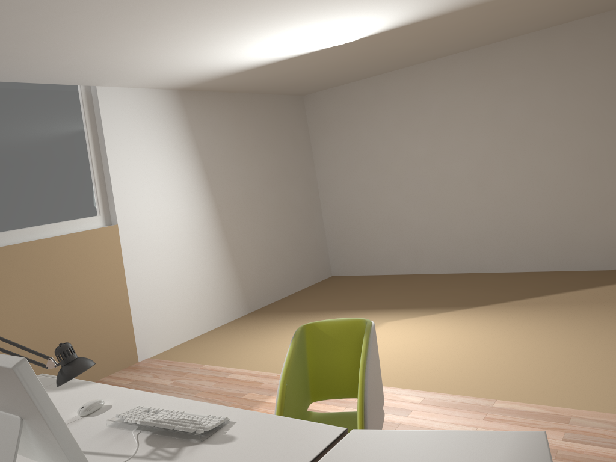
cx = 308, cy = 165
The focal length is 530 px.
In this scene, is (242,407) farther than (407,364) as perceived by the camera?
No

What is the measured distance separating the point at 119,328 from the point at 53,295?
2.35 ft

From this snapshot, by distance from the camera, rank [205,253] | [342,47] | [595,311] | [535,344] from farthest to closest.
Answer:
[205,253], [342,47], [595,311], [535,344]

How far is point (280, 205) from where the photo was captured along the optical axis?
22.7ft

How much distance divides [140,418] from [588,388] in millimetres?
2540

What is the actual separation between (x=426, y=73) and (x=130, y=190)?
147 inches

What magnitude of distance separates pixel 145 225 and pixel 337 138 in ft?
10.2

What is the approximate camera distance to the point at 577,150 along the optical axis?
562 centimetres

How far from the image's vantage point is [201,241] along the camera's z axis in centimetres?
576

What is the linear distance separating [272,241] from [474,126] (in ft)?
9.32

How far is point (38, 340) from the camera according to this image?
4.27 metres

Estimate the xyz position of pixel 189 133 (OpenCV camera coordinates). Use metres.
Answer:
(-1.31, -0.35, 5.85)

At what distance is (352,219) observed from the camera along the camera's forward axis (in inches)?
289

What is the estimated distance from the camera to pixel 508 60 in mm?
5958

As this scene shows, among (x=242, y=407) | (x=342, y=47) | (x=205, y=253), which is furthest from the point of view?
(x=205, y=253)

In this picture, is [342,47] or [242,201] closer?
[342,47]

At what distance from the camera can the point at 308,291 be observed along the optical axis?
6.84m

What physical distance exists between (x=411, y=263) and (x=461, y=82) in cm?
238

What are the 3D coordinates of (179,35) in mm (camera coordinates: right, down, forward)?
(-934, -948, 3851)

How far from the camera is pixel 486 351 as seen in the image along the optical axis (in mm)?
3861

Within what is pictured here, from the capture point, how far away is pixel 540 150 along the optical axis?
583cm

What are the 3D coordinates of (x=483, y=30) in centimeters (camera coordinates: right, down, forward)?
(175, -135, 530)
